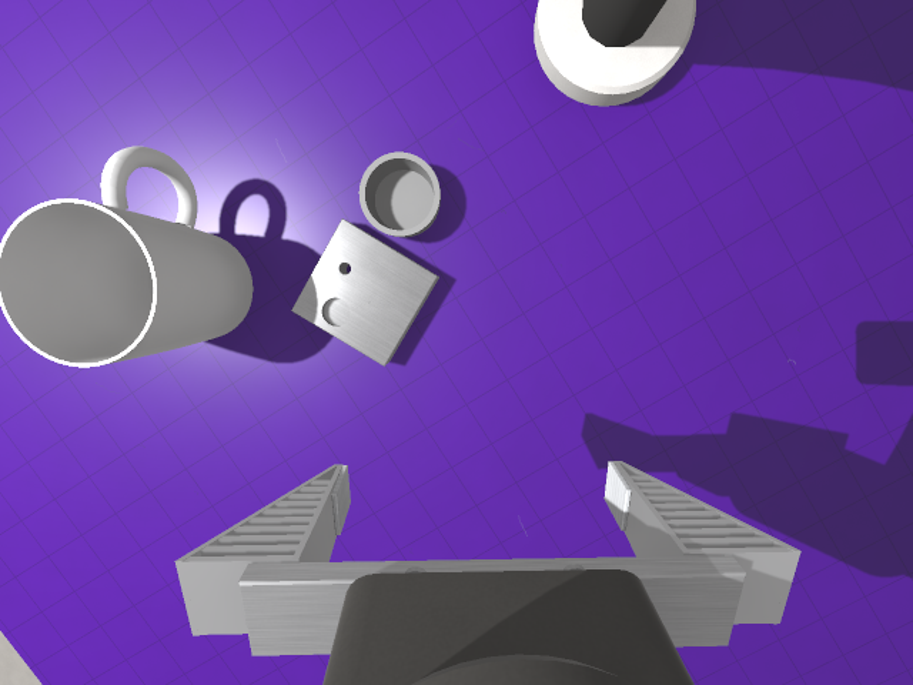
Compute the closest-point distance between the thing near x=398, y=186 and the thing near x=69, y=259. 3.5 in.
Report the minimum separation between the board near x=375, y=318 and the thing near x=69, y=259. 1.3 in.
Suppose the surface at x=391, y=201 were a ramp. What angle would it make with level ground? 0 deg.
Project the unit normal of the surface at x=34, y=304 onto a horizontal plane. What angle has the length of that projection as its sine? 90 deg.
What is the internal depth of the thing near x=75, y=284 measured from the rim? 3.6 in.
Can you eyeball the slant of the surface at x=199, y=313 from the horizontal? 89 deg.
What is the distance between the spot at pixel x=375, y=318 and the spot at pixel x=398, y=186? 3.4 in.
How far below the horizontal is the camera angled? 83 deg.
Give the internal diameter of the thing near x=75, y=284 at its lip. 2.9 in.
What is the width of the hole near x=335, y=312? 0.7 in.
